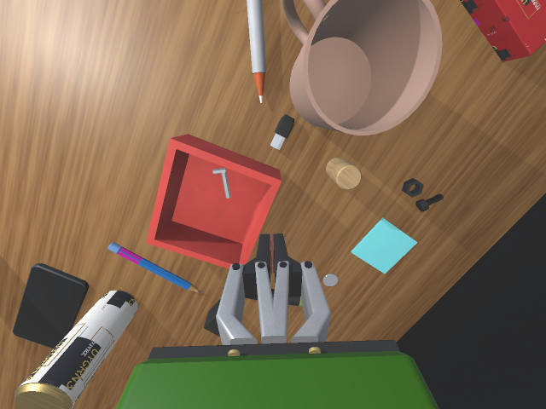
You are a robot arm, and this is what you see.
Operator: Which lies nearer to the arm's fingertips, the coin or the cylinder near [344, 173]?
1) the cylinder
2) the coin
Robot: 1
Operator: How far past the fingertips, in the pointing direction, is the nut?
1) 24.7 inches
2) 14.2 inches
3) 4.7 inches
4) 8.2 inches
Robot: 3
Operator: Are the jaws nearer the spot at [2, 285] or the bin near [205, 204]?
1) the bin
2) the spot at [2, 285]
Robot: 1
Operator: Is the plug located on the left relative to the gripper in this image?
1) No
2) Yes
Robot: 1
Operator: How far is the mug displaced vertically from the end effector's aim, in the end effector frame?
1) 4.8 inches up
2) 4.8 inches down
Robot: 1
